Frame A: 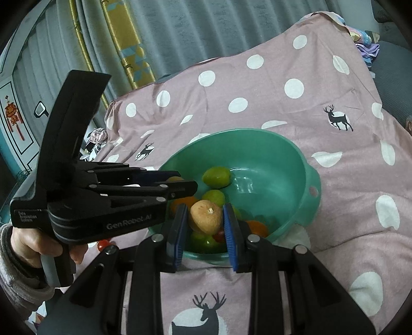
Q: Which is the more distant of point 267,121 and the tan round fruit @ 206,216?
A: Point 267,121
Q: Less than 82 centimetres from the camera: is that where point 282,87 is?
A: Yes
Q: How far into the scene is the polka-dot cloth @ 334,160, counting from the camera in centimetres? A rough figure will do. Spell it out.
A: Twenty-one centimetres
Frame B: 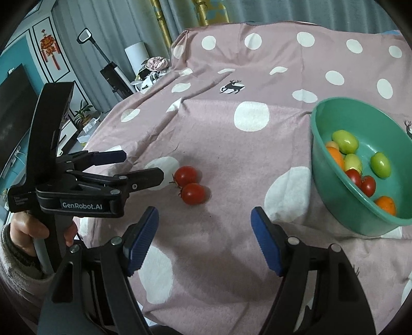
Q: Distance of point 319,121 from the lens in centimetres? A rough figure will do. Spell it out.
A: Seventeen centimetres
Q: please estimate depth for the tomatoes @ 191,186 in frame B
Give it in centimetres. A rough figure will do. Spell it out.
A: Nineteen centimetres
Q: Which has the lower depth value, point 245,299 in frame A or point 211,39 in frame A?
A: Point 245,299 in frame A
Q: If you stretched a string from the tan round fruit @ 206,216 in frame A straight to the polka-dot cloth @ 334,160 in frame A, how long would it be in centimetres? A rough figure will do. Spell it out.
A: Twenty-five centimetres
